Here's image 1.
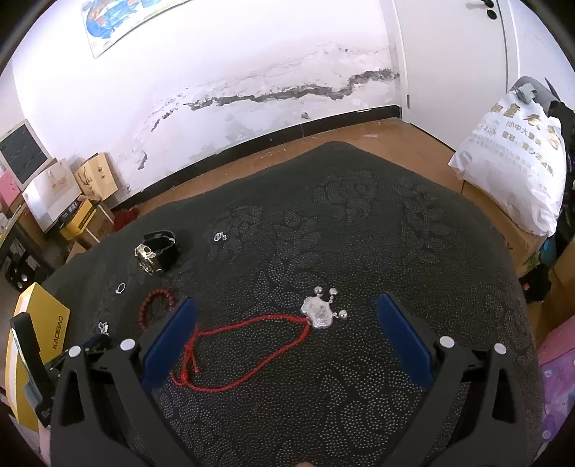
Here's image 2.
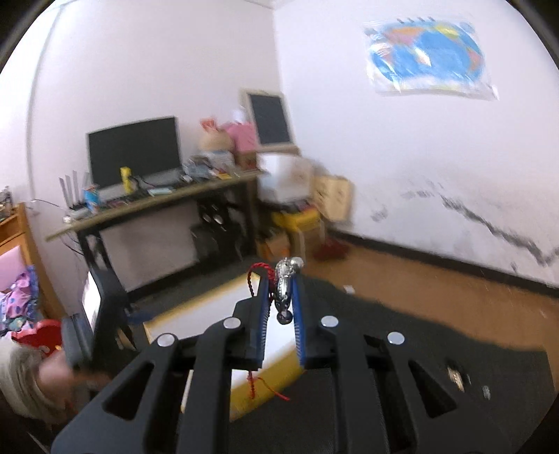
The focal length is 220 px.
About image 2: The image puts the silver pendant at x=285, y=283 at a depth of 11.6 centimeters.
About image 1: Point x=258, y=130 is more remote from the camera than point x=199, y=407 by 122.7 centimeters.
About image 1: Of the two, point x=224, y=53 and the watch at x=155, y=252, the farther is point x=224, y=53.
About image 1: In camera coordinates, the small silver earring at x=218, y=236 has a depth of 28.3 centimeters.
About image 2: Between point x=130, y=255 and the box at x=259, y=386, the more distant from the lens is point x=130, y=255.
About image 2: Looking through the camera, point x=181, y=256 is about 148.3 centimeters away.
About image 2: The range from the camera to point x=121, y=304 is 16.2 centimeters.
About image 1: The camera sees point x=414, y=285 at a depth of 17.3 centimeters.
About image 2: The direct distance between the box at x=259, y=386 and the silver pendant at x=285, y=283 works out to 29.7 centimeters.
